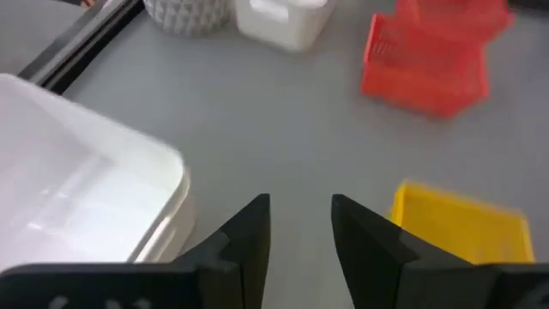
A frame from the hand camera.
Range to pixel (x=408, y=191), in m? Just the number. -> 0.276
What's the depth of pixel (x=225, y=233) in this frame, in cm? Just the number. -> 7.1
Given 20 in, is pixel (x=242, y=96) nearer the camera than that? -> Yes
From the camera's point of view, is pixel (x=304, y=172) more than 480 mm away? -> No
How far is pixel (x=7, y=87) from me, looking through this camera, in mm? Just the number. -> 227
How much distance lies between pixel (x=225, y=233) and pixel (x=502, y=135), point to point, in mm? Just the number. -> 463
